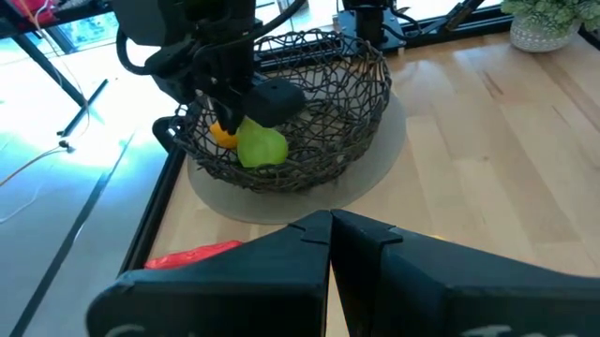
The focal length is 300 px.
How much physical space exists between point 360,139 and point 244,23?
18.5 centimetres

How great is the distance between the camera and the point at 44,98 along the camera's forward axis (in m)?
2.476

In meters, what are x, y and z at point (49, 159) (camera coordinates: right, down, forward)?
(-1.805, -0.078, 2.138)

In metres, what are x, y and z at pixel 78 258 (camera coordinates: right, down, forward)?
(-1.106, 0.437, 1.481)

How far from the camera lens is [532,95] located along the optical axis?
1.549 feet

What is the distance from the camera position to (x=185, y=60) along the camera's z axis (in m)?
0.298

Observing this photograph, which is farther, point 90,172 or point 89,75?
point 89,75

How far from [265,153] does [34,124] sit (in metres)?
2.800

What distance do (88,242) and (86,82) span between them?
1707 mm

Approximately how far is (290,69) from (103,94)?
2.670m

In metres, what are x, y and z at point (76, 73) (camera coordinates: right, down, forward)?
(-1.942, -0.836, 2.578)

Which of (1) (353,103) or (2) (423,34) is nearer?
(1) (353,103)

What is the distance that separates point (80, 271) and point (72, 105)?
1.595 m

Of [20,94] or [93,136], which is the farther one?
[20,94]

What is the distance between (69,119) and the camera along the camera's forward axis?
2318mm

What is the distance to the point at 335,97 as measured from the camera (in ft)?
1.811

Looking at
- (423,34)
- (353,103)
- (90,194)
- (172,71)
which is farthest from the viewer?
(90,194)

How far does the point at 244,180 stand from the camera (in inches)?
15.84

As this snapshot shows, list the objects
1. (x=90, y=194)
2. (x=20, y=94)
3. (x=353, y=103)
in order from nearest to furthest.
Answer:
(x=353, y=103)
(x=90, y=194)
(x=20, y=94)

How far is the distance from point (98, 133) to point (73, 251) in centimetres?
104.6

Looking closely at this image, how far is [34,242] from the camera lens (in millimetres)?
1618

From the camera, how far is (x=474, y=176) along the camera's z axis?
0.403 metres

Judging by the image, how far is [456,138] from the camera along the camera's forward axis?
453mm
